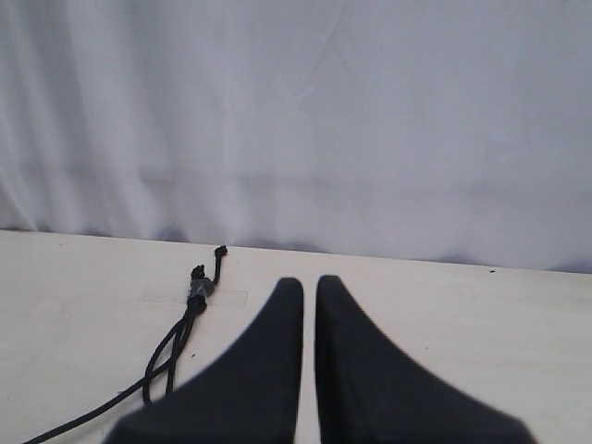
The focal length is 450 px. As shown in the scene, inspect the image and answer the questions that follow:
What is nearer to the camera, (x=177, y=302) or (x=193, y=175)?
(x=177, y=302)

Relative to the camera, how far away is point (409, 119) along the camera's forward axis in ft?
1.873

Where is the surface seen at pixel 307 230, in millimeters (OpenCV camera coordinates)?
(19, 41, 681)

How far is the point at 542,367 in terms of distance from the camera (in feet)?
1.616

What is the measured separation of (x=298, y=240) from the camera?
0.692m

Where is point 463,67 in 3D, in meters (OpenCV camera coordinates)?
(0.195, -0.157, 0.530)

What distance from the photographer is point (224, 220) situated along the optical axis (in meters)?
0.696

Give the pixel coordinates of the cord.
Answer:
(197, 294)

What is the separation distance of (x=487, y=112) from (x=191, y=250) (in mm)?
454

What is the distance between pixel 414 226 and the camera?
2.113 ft

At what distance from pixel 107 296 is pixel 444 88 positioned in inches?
19.75

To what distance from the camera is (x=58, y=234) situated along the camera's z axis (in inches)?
29.28

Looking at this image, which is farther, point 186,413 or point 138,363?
point 138,363

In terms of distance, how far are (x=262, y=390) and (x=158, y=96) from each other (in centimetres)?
59.7

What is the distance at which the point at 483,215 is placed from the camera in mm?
620

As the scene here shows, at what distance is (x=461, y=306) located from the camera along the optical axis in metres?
0.579

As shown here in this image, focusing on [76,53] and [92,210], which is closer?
[76,53]

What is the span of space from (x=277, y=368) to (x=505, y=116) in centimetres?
55.7
